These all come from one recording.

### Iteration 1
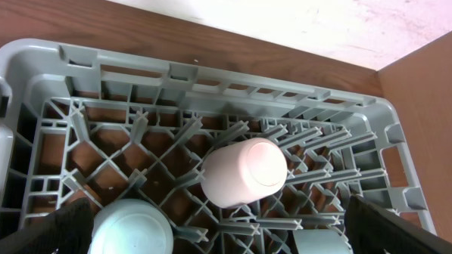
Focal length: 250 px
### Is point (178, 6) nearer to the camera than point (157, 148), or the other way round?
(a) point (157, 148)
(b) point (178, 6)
a

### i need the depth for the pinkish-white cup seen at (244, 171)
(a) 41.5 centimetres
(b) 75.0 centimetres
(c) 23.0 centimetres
c


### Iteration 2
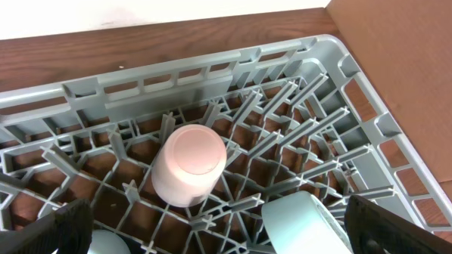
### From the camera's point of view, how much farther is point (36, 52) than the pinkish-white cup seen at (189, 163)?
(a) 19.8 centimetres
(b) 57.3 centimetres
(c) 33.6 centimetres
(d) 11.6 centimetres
d

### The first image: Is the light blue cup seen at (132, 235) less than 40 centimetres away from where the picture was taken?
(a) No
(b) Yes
b


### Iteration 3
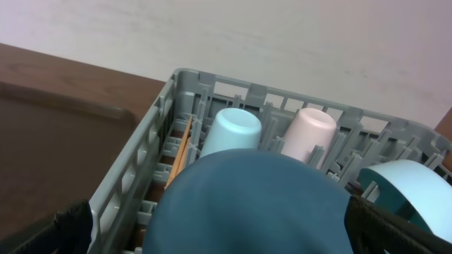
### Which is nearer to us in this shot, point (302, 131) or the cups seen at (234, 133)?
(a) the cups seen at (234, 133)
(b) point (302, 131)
a

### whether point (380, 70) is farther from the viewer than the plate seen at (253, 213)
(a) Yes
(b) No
a

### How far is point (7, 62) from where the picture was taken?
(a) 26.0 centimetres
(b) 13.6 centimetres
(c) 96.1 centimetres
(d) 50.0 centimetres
d

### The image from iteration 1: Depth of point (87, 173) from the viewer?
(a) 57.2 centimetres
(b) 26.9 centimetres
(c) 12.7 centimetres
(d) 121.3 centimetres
b

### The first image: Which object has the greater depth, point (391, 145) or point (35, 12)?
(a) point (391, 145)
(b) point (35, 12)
a

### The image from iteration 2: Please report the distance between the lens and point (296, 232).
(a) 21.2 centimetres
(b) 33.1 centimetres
a

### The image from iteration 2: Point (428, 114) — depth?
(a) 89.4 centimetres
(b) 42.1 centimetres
b

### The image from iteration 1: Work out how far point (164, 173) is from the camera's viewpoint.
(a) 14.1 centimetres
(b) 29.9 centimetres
b

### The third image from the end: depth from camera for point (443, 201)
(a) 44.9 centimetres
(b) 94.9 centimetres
a

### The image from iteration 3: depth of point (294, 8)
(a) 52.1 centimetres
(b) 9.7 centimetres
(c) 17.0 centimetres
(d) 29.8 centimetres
a

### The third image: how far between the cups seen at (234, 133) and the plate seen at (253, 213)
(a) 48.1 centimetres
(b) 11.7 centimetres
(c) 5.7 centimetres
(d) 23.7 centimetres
b

